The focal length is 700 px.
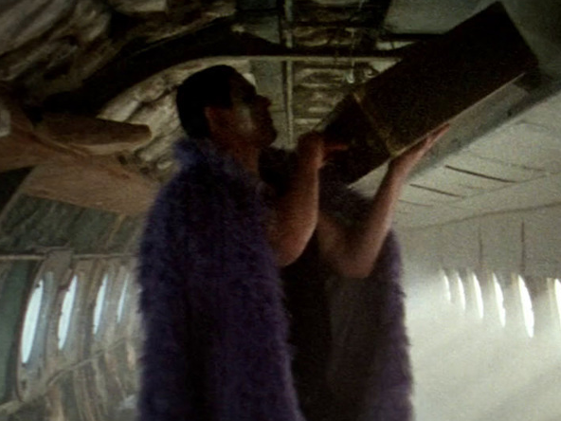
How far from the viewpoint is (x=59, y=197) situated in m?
5.46

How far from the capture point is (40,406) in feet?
25.0

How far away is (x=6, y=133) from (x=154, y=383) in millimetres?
1372

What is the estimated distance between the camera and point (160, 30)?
377cm

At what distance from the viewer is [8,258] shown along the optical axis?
619 cm

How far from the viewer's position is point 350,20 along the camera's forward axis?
377 centimetres

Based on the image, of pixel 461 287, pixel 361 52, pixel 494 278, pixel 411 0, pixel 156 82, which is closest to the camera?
pixel 411 0

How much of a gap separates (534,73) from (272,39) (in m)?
1.54

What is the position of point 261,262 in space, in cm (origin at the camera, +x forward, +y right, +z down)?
(223, -6, 17)

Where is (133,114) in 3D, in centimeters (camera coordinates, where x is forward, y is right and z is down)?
(521, -105, -69)

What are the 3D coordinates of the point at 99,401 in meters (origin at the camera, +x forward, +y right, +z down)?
(9.51, -2.39, 2.57)

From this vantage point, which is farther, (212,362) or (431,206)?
(431,206)

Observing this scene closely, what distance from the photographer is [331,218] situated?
2.73 metres

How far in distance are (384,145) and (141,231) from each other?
3.22 ft

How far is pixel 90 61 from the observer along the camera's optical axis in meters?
3.78

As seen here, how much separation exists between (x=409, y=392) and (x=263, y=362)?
810mm

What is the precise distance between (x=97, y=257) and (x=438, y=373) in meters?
7.95

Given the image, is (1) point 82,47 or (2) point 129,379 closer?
(1) point 82,47

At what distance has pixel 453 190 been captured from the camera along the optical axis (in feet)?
21.9

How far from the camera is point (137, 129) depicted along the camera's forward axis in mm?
4089

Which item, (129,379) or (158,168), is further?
(129,379)

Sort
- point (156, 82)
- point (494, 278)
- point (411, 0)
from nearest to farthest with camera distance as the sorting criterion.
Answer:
point (411, 0) → point (156, 82) → point (494, 278)

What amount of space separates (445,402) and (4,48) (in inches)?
436
